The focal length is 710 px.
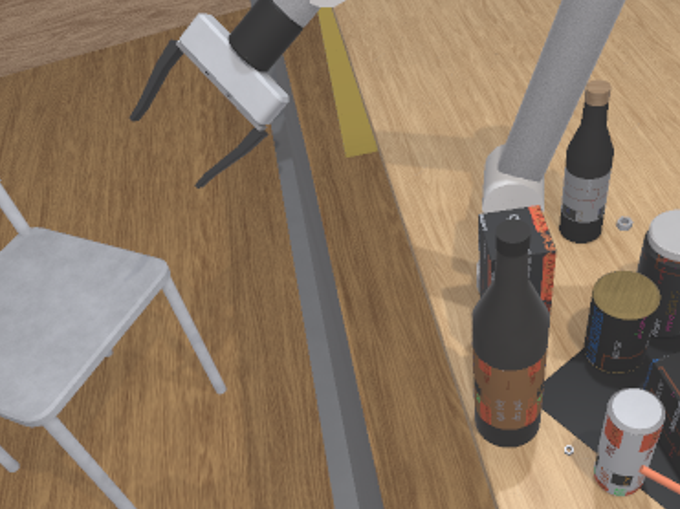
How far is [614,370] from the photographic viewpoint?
820 mm

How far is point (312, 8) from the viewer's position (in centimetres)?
80.8

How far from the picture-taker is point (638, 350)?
2.611 ft

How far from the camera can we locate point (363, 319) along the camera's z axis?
1.980 m

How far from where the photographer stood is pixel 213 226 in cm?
236.9

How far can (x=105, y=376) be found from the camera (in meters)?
1.986

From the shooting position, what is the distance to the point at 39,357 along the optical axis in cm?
143.8

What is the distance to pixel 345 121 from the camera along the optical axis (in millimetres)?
2424

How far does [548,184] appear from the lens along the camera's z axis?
1092mm
